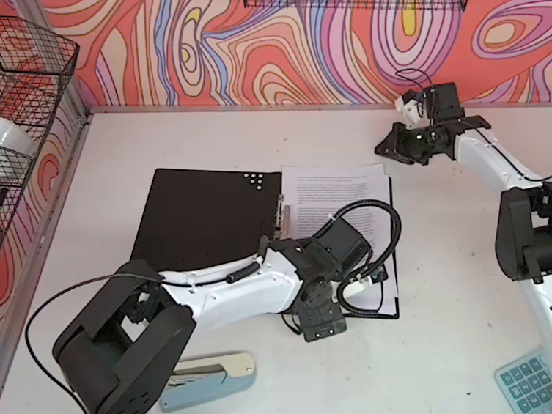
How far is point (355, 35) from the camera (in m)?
1.144
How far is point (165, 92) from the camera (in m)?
1.240
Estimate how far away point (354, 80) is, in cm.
123.8
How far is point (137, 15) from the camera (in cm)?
109.3
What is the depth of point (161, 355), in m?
0.461
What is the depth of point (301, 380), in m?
0.846
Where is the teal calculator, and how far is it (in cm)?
(526, 382), 83.4 cm
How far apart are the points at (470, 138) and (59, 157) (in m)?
0.879
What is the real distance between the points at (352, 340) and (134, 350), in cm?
49.9
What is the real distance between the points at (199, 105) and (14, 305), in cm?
55.7
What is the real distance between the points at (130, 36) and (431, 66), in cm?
65.6
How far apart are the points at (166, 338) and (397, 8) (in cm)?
84.6
